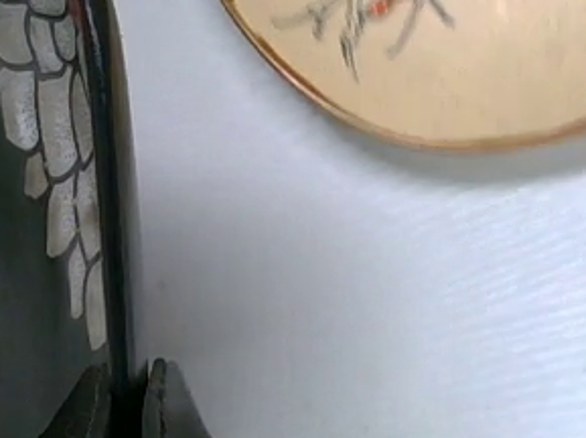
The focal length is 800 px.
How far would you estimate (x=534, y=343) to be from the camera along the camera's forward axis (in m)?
0.258

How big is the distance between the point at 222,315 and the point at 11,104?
0.450ft

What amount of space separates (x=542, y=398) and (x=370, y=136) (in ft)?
0.319

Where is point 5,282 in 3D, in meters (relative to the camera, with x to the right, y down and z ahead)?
(-0.062, 0.014, 0.167)

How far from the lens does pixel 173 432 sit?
10.3cm

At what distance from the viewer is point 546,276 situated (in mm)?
257

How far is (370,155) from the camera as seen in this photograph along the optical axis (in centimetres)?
26.8

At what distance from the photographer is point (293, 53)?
0.257 m

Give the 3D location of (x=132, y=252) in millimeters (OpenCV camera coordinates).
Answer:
(-28, 6, 140)

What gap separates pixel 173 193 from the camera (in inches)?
11.06

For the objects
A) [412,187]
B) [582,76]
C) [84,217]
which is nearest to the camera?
[84,217]

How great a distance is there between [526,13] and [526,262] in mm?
74

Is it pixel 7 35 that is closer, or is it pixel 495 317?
pixel 7 35

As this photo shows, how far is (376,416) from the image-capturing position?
267mm

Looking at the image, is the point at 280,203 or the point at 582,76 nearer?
the point at 582,76

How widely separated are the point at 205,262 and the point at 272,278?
2.4cm

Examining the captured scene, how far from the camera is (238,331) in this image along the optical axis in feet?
0.906

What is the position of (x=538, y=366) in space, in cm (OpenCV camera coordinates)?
(7.4, 4.6, 25.8)

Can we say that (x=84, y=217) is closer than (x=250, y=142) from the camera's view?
Yes

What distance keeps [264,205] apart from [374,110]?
49mm

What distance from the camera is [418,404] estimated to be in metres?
0.264

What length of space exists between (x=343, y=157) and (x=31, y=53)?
13.6 centimetres

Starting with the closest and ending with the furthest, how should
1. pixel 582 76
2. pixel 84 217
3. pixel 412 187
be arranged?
pixel 84 217
pixel 582 76
pixel 412 187
